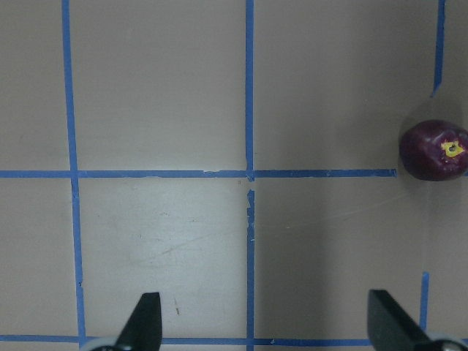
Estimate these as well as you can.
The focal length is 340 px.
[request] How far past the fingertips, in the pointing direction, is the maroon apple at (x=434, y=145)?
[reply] 8.9 inches.
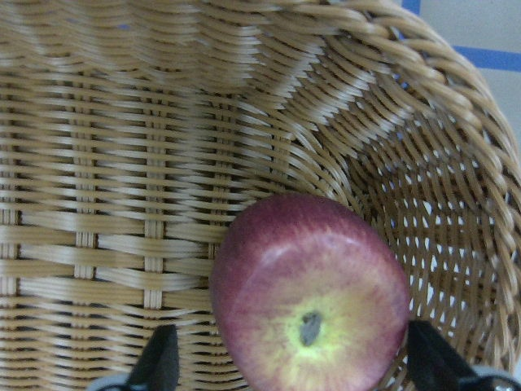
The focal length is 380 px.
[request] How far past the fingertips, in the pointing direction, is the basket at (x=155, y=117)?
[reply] 1.1 inches.
